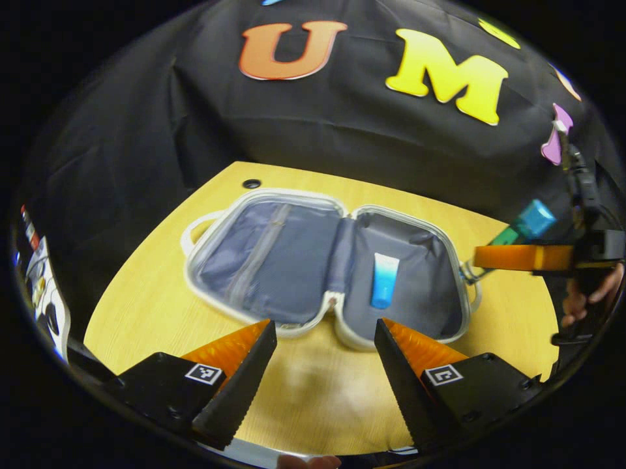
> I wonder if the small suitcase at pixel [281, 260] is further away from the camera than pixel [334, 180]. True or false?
false
